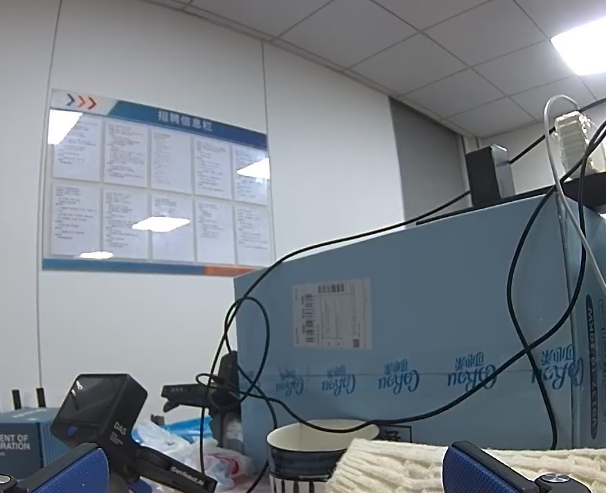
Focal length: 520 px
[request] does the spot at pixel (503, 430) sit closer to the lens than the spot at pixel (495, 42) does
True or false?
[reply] true
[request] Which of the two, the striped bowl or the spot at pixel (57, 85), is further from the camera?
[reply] the spot at pixel (57, 85)
